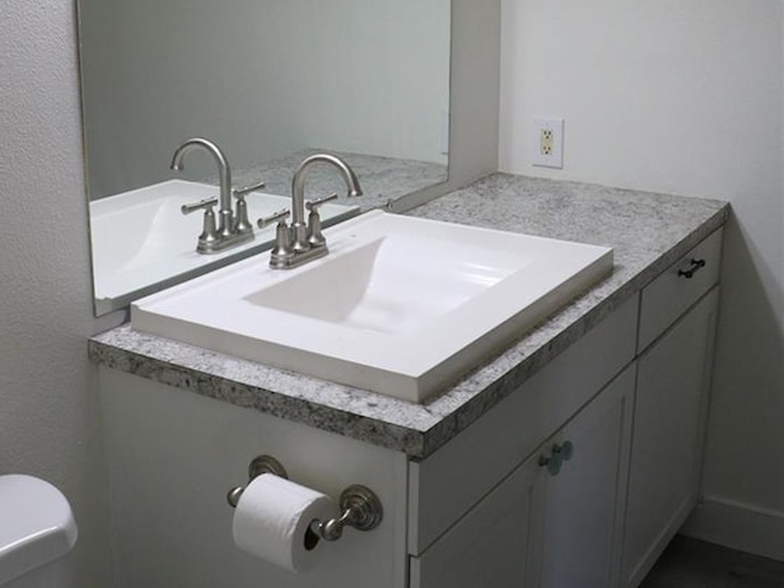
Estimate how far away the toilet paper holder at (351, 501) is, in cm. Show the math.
Edges: (246, 481), (380, 524)
True size ≈ 18.2 cm
Size in the image = √((380 − 246)² + (524 − 481)²) = 141 px
Focal length ≈ 1120 px
Depth = focal length × true size / size in the image = 1120 × 18.2 / 141 = 144.6 cm
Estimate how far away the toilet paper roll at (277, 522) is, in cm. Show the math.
Edges: (234, 507), (322, 542)
True size ≈ 12.3 cm
Size in the image = √((322 − 234)² + (542 − 507)²) = 95 px
Depth = focal length × true size / size in the image = 1120 × 12.3 / 95 = 145.0 cm
